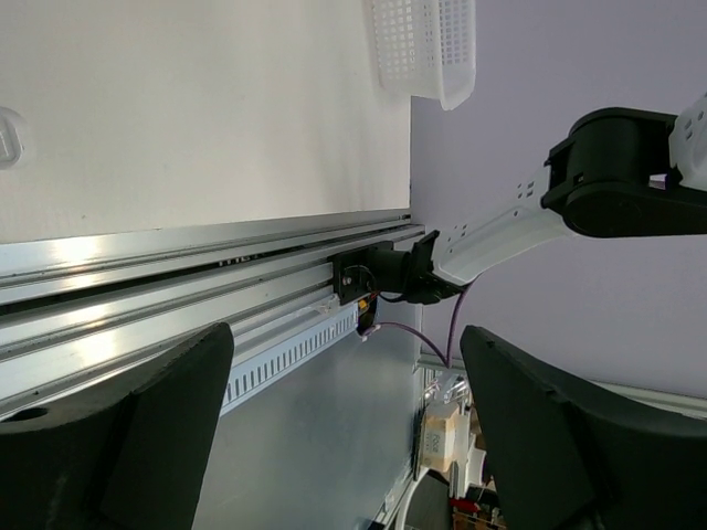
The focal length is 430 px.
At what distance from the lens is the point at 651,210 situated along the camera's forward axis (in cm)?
32.8

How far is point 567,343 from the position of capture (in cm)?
83.0

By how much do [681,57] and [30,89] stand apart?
0.86 metres

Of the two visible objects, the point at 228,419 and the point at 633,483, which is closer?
the point at 633,483

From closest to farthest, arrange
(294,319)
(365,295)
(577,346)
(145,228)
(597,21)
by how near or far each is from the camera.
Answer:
(145,228) < (294,319) < (365,295) < (597,21) < (577,346)

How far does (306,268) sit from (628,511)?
0.45m

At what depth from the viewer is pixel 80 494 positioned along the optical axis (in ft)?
0.21

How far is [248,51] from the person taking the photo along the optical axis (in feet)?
1.25

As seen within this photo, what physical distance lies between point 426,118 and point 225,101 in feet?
1.94

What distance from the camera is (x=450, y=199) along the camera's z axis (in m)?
0.88

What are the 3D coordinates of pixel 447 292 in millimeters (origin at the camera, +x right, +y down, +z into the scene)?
(121, 30, 563)

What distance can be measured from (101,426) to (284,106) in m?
0.41

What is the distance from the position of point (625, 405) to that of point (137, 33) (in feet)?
1.10

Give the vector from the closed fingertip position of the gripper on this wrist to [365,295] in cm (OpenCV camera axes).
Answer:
(1.6, 1.9, 48.0)

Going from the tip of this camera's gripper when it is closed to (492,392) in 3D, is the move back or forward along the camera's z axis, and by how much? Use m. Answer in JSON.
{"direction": "back", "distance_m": 0.031}

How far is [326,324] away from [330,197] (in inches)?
6.33

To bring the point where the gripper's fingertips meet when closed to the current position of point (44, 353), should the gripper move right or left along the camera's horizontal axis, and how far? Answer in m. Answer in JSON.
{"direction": "left", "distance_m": 0.177}

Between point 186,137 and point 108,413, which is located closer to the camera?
point 108,413

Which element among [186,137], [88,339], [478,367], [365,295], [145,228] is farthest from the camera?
[365,295]

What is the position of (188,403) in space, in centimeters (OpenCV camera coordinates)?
(-4.1, 3.3, 10.6)

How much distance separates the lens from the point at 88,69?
25.6cm

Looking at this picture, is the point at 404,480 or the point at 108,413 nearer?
the point at 108,413

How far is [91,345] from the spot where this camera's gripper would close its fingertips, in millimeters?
206

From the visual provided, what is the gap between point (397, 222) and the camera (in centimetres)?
76.0

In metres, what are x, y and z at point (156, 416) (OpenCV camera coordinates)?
(-0.041, 0.031, 0.089)

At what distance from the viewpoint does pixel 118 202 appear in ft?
0.92

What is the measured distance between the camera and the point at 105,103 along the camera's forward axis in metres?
0.27
